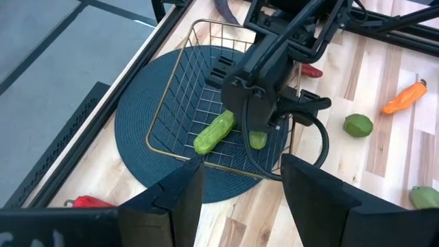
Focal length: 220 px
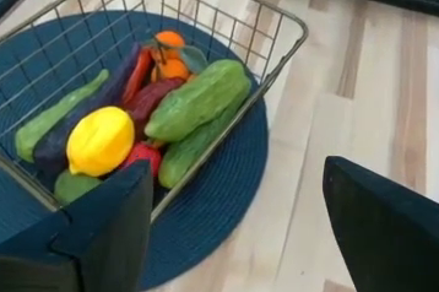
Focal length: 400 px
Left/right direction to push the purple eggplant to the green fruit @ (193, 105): right.
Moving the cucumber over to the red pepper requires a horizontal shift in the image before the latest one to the left.
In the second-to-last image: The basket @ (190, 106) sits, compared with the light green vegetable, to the left in the photo.
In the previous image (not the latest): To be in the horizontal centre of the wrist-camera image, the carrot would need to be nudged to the left.
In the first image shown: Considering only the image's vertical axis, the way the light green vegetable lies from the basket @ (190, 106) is down.
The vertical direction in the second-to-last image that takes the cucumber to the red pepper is down.
